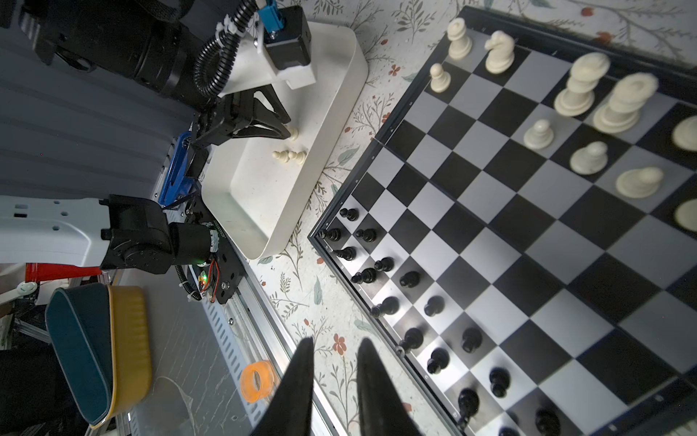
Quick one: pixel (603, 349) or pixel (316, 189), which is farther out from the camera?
pixel (316, 189)
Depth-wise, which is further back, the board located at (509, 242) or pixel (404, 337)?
pixel (404, 337)
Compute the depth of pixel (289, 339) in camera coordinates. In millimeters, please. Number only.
305
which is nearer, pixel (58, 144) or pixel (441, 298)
pixel (441, 298)
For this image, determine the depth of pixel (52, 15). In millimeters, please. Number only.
154
